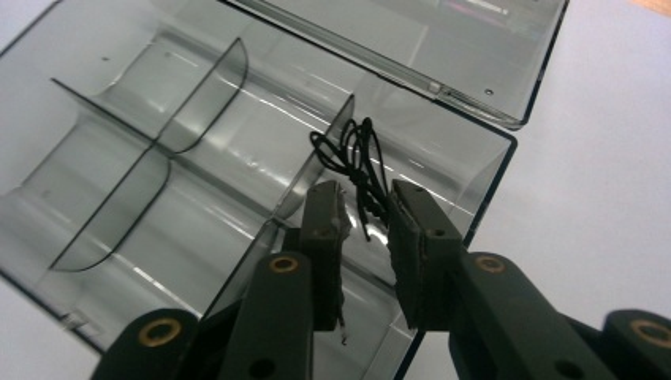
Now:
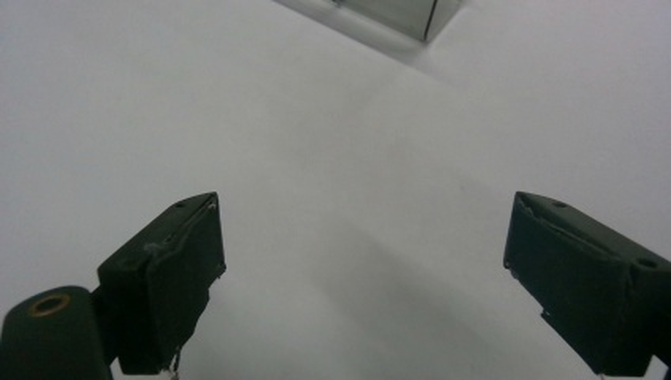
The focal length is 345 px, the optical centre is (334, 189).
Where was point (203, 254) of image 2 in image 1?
on the gripper
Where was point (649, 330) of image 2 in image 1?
on the gripper
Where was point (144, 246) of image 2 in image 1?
on the gripper
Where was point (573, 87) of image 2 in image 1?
out of view
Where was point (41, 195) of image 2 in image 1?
out of view
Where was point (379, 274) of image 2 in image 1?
out of view
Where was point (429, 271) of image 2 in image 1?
out of view
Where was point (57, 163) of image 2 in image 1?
out of view
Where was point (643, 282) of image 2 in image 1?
on the gripper
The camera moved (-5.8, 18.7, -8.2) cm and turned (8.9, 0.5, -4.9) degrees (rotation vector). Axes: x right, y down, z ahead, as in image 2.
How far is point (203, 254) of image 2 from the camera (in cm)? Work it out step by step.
Match in image 1: it moves with the camera, so can't triangulate
Depth by eye ≈ 8.2 cm
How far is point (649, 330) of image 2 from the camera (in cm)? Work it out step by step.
Match in image 1: it moves with the camera, so can't triangulate
Depth by eye ≈ 6.2 cm
